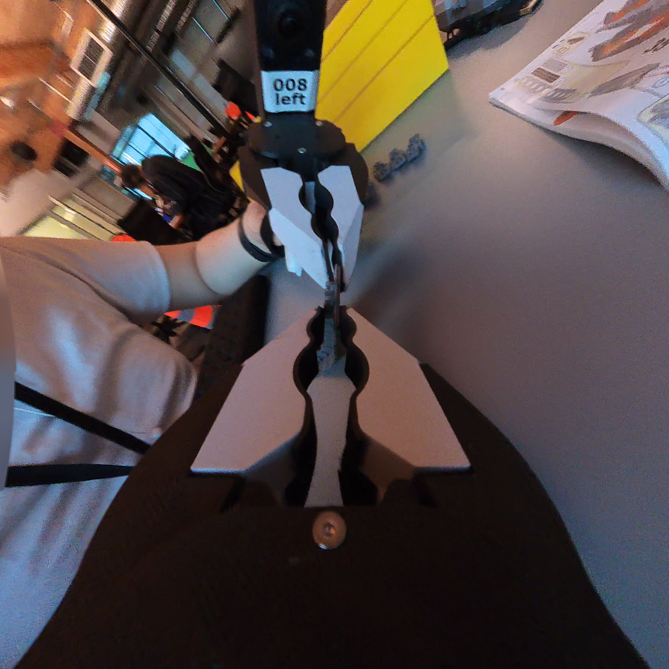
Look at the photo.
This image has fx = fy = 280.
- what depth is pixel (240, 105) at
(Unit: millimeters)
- 1696 mm.
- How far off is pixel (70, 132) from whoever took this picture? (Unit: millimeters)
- 4908 mm.
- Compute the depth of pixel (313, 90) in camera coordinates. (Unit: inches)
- 8 in.
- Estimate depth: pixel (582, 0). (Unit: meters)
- 0.22 m.
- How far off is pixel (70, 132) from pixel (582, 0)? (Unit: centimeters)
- 747 cm.
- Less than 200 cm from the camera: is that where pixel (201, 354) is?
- No.
